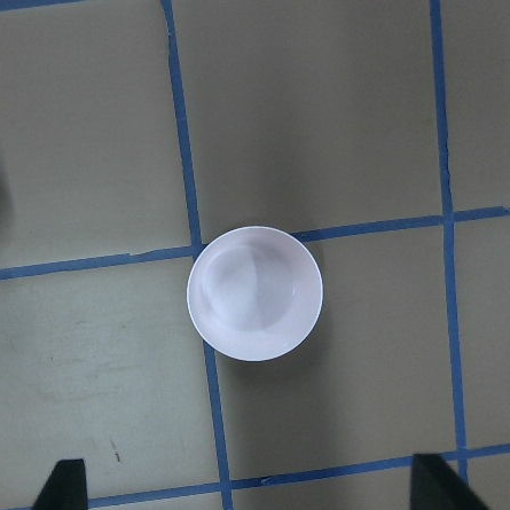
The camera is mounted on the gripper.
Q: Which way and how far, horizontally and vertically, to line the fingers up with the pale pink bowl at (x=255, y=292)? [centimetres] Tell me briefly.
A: You'd go 3.4 centimeters to the right and 0.3 centimeters up.
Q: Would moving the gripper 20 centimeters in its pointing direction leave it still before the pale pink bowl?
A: yes
